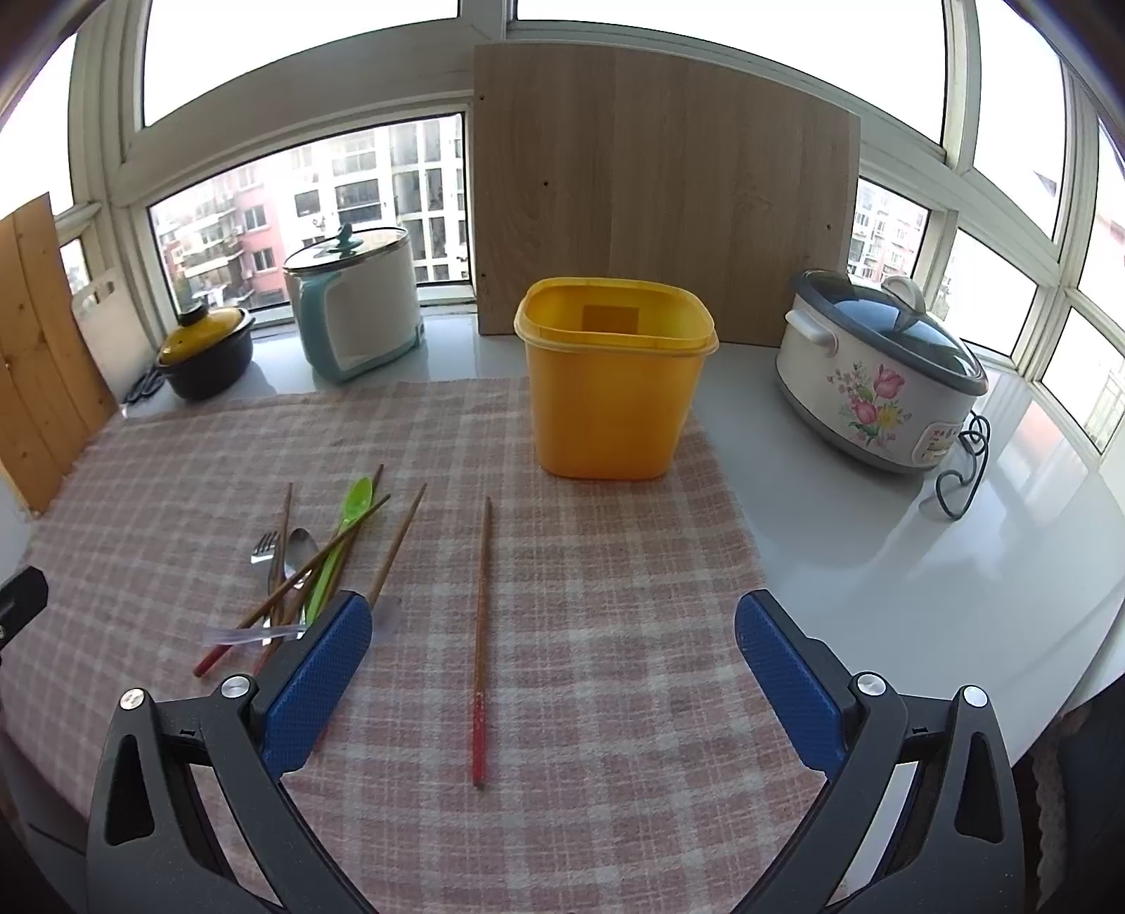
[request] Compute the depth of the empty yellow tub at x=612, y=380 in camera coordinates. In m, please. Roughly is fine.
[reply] It's 0.29 m away.
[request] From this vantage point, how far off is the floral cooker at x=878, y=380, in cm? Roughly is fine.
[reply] Somewhere near 32 cm.
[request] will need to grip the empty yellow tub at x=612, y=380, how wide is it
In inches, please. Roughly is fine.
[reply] My estimate is 5 in.
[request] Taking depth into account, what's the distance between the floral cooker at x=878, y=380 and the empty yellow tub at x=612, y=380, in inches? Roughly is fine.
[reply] Approximately 11 in.
